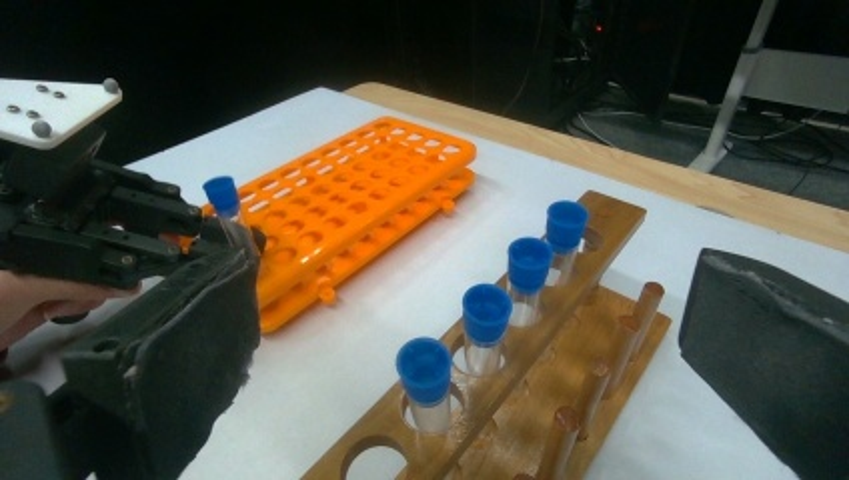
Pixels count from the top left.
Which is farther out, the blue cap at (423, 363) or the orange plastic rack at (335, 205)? the orange plastic rack
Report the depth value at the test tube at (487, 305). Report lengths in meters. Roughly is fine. 0.15 m
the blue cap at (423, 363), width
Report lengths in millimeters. 15 mm
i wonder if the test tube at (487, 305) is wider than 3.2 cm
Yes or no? no
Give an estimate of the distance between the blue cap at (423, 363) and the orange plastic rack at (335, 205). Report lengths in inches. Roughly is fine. 9 in
